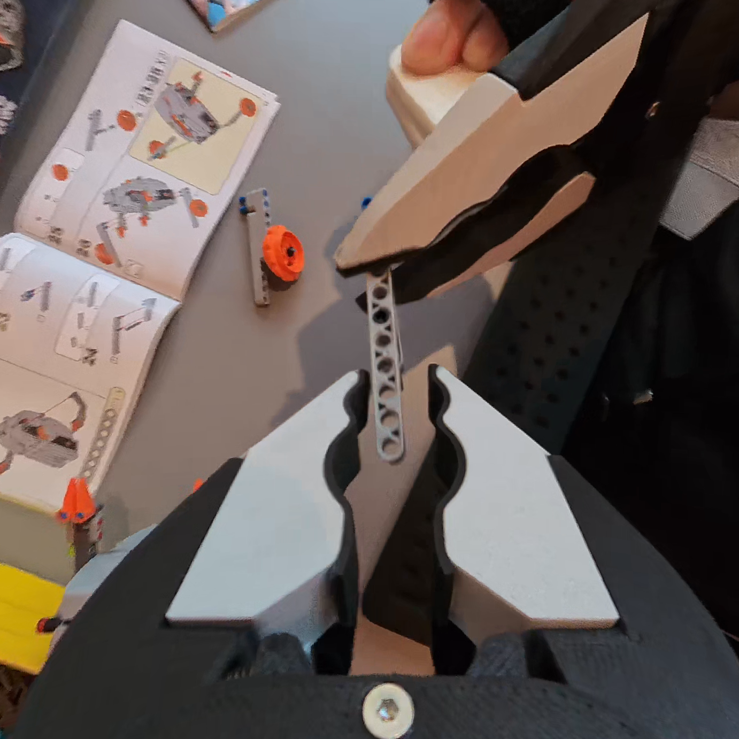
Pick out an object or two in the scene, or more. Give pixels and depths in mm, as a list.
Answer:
- table (232, 370): 349 mm

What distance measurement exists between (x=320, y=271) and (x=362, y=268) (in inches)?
9.20

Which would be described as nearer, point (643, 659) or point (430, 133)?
point (643, 659)

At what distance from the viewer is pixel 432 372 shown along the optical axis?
0.429 feet

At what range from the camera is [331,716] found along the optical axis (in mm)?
46

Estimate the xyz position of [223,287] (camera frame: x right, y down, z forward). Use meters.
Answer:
(-0.112, -0.060, 0.357)

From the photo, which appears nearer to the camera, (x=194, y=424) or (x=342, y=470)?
(x=342, y=470)

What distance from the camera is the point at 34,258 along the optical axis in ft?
1.102

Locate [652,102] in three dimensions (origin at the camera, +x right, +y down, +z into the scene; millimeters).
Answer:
(91, -84, 140)

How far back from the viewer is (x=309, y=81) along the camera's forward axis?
1.252ft

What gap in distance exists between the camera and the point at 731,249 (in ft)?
1.010

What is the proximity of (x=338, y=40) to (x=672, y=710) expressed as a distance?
46.3 cm

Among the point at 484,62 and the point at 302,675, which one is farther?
the point at 484,62

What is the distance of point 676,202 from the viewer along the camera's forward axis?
48.8 centimetres

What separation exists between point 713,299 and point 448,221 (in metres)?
0.287

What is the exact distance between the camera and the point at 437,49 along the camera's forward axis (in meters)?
0.135

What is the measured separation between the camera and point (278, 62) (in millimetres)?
381

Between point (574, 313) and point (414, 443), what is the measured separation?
17.0 cm
